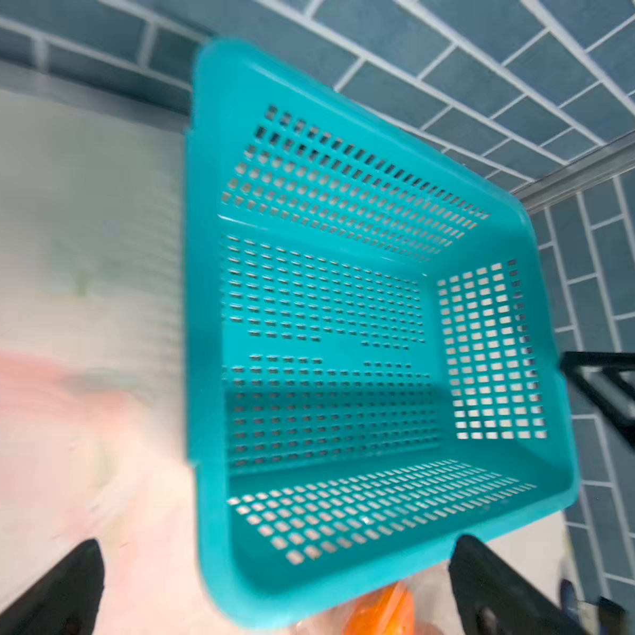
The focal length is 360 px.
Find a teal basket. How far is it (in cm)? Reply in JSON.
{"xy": [379, 417], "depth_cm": 34.0}
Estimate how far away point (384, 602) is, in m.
0.258
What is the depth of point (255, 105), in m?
0.205
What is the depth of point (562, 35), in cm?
28.9
